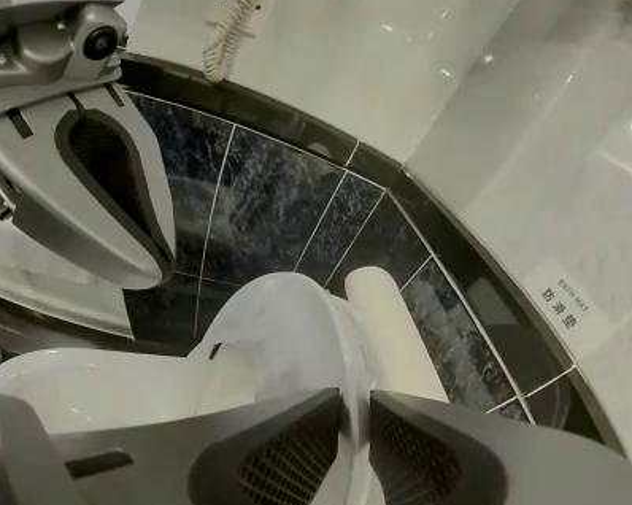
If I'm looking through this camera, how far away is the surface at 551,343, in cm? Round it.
15

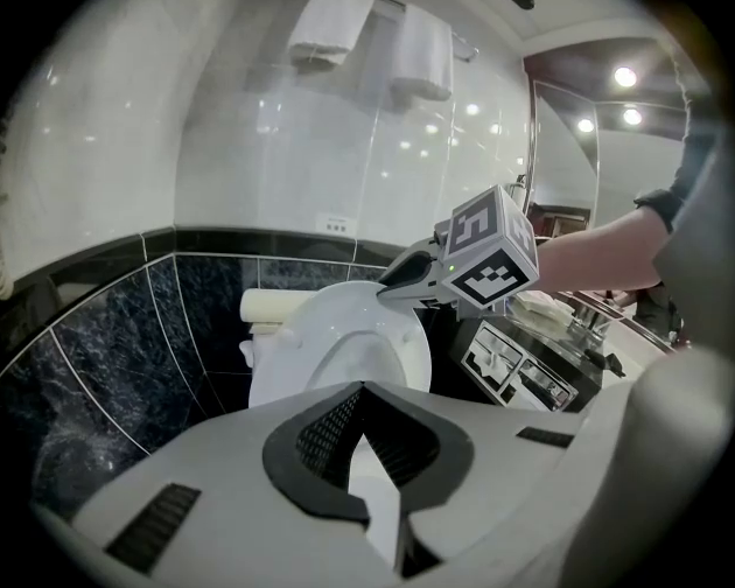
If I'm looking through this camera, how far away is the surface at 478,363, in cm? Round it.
46

